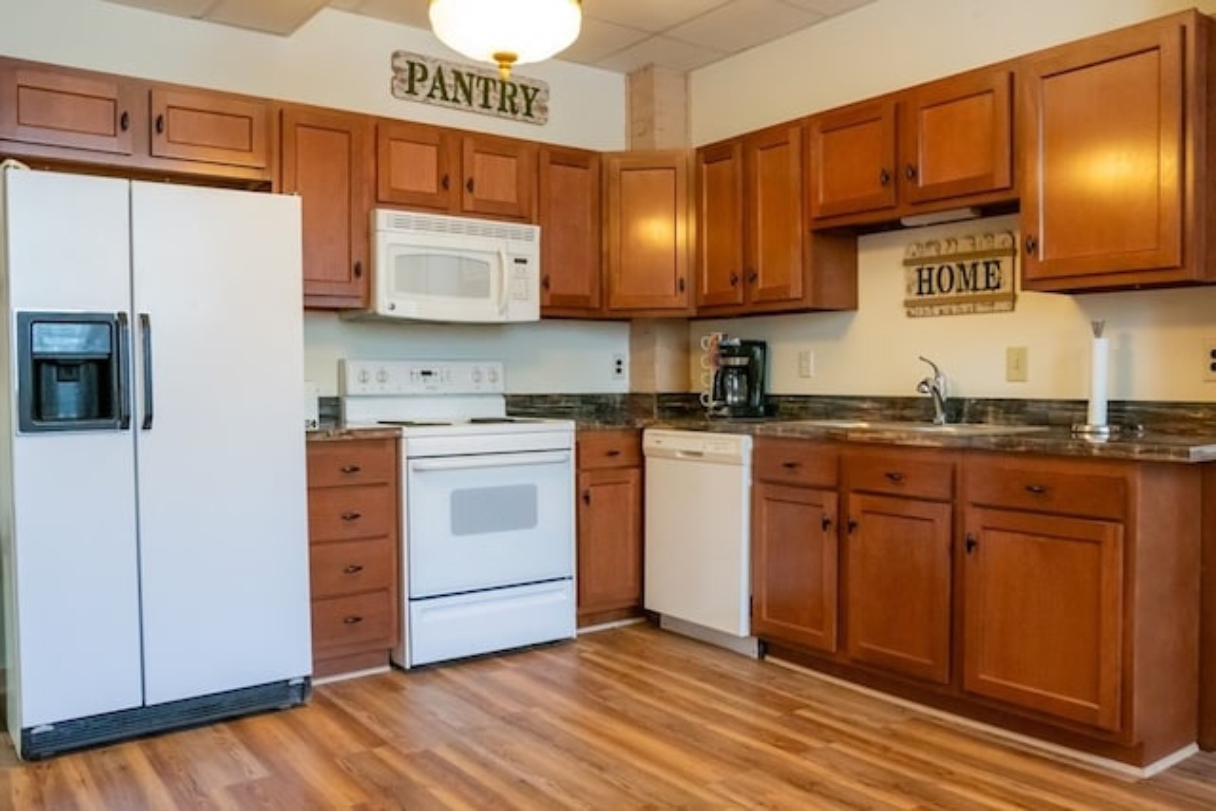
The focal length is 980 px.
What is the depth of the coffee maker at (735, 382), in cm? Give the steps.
Endpoints: (738, 338), (738, 417)
Physical size ≈ 33.9 cm
Apparent size = 417 - 338 = 79 px
Distance = focal length · physical size / apparent size = 980 · 33.9 / 79 = 420.5 cm
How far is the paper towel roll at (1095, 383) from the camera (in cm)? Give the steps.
Endpoints: (1098, 336), (1097, 430)
Physical size ≈ 28.1 cm
Apparent size = √((1098 - 1097)² + (430 - 336)²) = 94 px
Distance = focal length · physical size / apparent size = 980 · 28.1 / 94 = 293.0 cm
